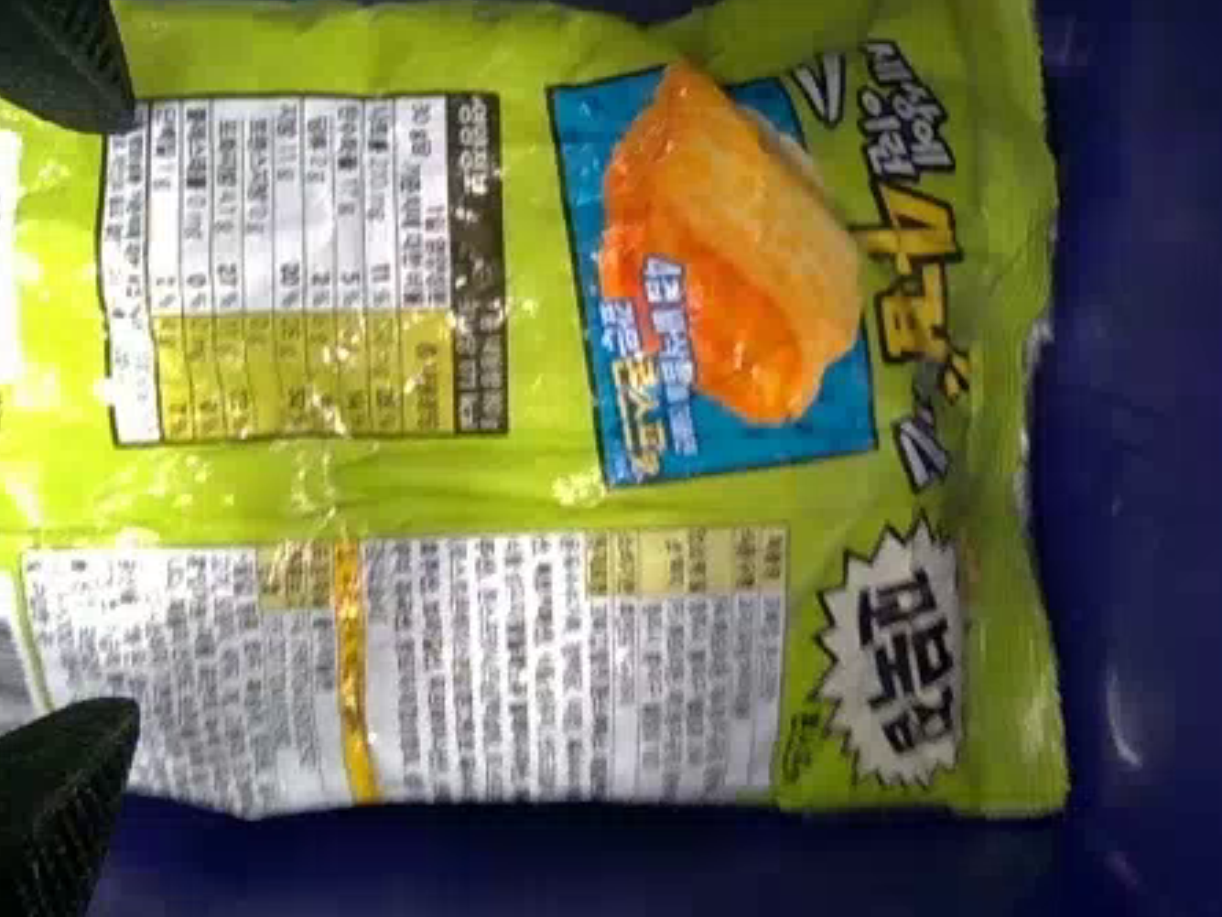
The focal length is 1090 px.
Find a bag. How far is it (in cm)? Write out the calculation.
Location: (506, 481)
Opposite edges: (391, 3), (394, 800)
Apparent size = sqrt((394 - 391)**2 + (800 - 3)**2) = 797 px
Actual size ~ 13.8 cm
Distance = focal length * actual size / apparent size = 1090 * 13.8 / 797 = 18.9 cm
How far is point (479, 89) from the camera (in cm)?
17.8
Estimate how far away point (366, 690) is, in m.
0.185
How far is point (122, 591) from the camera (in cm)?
18.1
